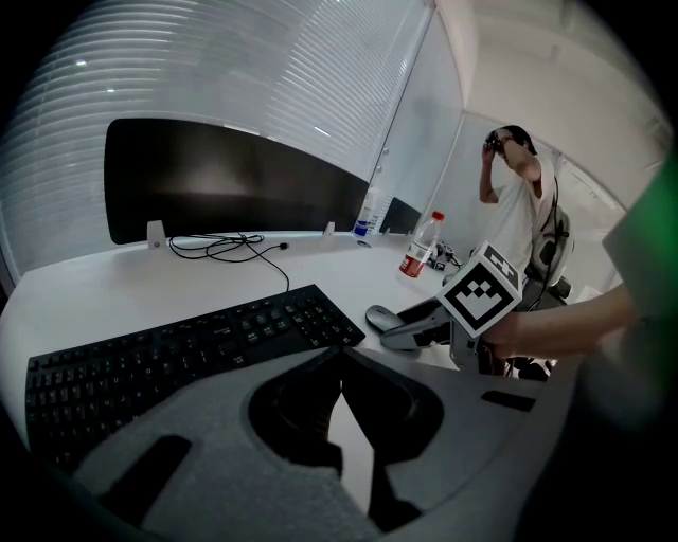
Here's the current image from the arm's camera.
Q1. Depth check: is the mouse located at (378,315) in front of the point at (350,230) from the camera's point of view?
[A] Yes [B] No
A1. A

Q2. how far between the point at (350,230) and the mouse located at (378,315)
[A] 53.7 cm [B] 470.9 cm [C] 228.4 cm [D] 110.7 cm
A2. A

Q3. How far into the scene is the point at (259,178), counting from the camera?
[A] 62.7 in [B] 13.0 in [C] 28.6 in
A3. B

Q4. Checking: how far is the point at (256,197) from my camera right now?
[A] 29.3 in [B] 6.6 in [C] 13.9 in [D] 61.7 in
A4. C

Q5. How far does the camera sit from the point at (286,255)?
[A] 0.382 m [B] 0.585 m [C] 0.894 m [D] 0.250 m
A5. A

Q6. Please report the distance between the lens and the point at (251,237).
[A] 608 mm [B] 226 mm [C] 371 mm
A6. C

